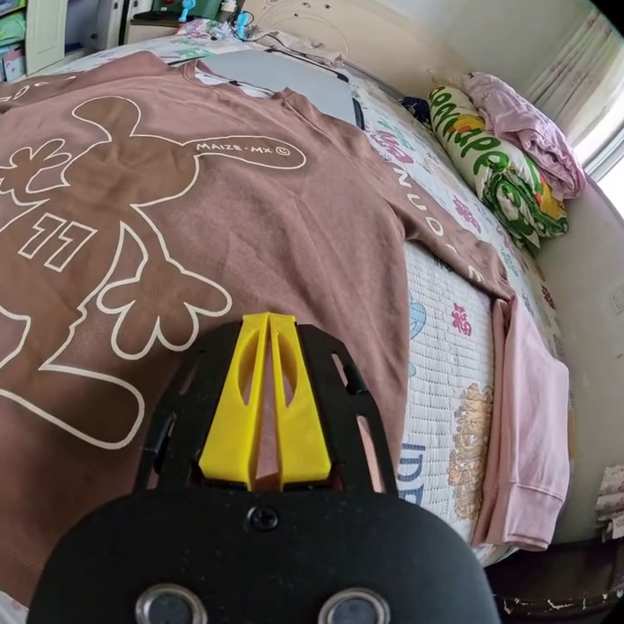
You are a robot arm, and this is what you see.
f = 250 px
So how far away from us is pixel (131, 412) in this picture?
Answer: It's about 13.6 cm away.
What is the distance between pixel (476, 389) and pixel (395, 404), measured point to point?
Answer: I'd say 21.0 cm.
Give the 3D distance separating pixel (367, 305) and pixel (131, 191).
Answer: About 29.0 cm.
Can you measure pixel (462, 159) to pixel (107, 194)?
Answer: Roughly 149.3 cm in a straight line.
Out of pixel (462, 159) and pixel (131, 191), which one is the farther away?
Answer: Looks like pixel (462, 159).
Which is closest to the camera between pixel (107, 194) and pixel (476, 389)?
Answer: Pixel (107, 194), I think.
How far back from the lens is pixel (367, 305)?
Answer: Pixel (367, 305) sits about 28.5 cm away.
